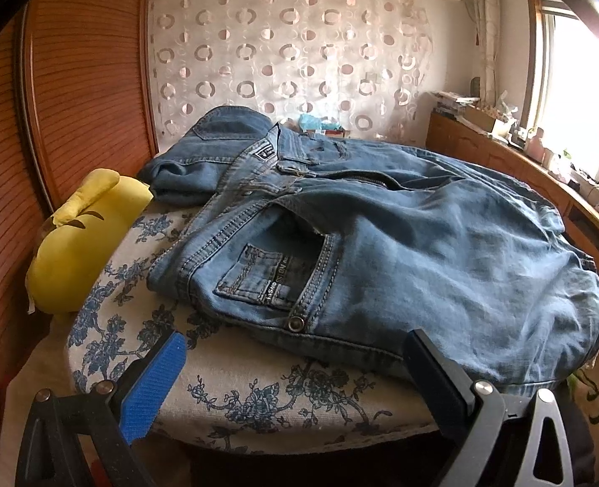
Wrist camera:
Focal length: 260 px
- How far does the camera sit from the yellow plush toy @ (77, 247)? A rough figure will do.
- 12 in
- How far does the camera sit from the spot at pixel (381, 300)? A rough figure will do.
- 6 in
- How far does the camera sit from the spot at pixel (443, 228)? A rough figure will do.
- 8 in
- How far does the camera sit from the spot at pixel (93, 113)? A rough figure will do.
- 22 in
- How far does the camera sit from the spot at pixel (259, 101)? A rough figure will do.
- 72 in
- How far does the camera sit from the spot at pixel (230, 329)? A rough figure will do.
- 6 in
